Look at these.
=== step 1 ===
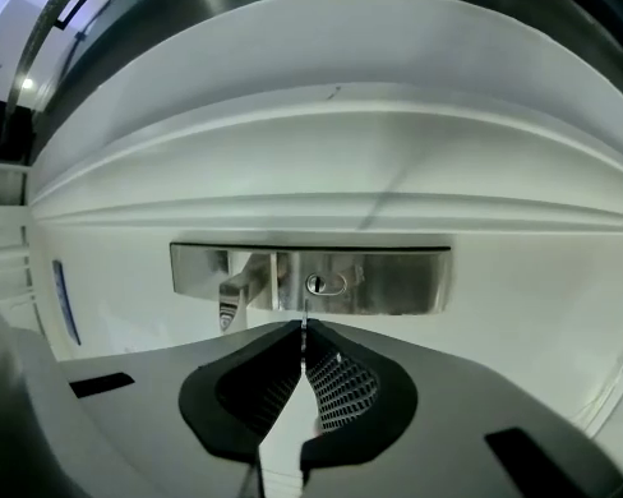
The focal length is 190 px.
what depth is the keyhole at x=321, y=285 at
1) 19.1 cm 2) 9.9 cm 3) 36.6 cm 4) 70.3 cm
1) 19.1 cm
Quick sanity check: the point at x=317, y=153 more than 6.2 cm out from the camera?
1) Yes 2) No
1) Yes
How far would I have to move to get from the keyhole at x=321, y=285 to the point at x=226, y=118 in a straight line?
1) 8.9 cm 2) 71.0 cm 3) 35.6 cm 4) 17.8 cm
4) 17.8 cm
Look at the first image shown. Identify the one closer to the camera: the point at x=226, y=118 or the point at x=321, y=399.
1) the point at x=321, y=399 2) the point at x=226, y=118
1) the point at x=321, y=399
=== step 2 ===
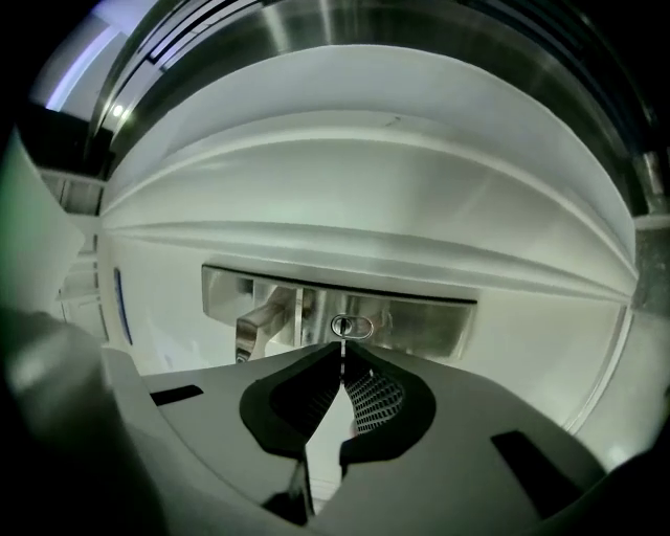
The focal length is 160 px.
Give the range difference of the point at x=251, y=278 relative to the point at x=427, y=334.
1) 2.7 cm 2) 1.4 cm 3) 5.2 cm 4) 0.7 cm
1) 2.7 cm
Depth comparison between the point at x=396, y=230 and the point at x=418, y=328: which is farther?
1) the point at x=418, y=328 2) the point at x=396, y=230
1) the point at x=418, y=328
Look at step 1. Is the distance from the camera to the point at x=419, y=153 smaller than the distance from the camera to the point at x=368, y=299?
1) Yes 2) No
1) Yes
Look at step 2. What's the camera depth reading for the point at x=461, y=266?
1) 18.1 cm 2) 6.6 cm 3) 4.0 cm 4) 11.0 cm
4) 11.0 cm
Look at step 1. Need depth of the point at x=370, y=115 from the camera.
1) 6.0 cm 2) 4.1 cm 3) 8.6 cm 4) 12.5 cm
4) 12.5 cm
